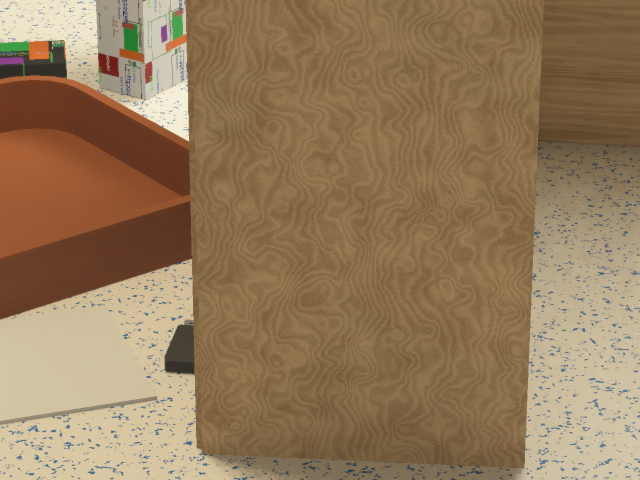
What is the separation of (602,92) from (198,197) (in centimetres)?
45.3

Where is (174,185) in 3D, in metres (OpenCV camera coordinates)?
(-0.087, -0.032, 1.461)

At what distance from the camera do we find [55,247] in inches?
52.18

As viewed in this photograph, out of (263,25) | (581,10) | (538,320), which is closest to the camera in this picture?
(263,25)

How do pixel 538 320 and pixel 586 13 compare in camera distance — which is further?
pixel 586 13

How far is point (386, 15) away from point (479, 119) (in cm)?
6.4

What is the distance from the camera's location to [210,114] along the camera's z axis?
111.4 centimetres

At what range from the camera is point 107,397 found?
4.057ft

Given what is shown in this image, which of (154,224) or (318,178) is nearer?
(318,178)

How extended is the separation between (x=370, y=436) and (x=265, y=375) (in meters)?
0.059

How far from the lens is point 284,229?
44.69 inches

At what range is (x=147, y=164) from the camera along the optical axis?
148.0cm

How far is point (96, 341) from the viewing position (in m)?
1.292

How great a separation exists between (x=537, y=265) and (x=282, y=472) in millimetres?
267

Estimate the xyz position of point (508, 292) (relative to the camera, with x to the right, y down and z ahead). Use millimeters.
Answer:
(87, 24, 1139)

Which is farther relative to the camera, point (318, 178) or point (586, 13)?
point (586, 13)

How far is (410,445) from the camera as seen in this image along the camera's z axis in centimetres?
117.8

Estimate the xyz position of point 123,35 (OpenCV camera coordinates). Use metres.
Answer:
(-0.127, -0.133, 1.593)

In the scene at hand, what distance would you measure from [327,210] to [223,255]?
0.179ft

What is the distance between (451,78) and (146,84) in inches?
20.93

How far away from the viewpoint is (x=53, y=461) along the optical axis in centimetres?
118.4

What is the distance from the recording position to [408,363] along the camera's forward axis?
1159 millimetres

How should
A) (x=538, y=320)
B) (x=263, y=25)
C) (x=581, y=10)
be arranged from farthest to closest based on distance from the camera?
(x=581, y=10) → (x=538, y=320) → (x=263, y=25)
